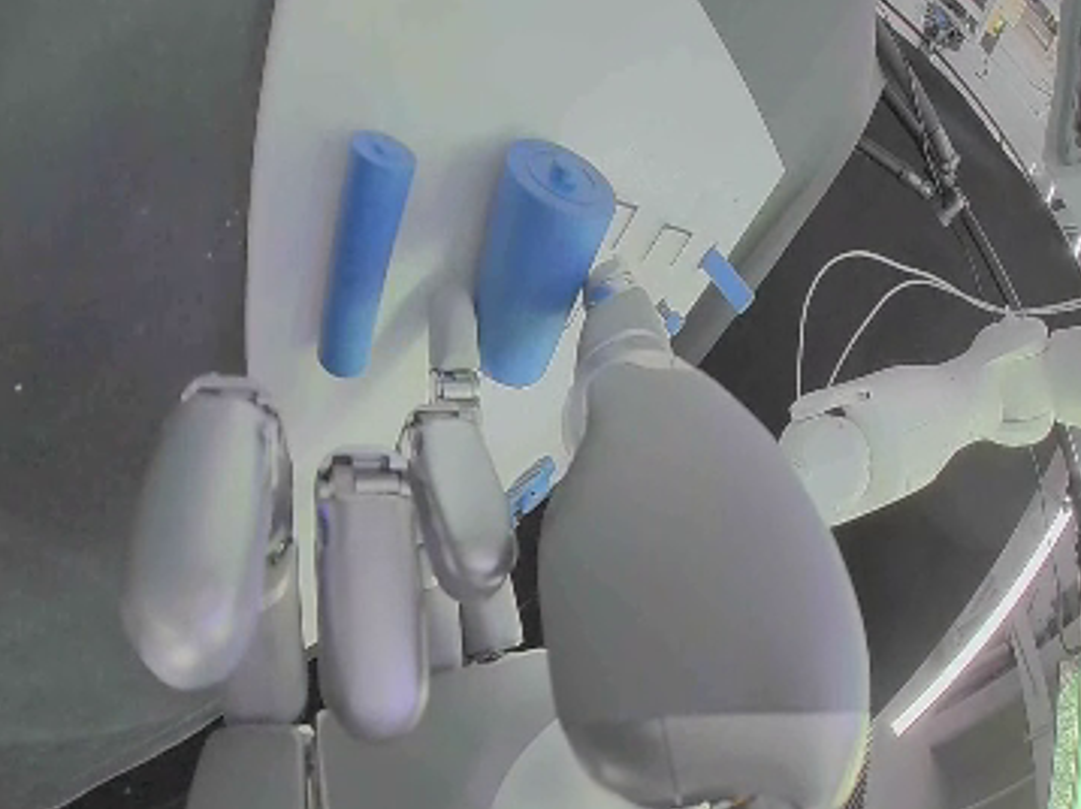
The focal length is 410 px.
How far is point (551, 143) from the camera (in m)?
0.105
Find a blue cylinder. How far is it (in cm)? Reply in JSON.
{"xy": [381, 170], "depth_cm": 7.0}
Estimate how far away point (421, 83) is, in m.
0.073
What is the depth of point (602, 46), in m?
0.096
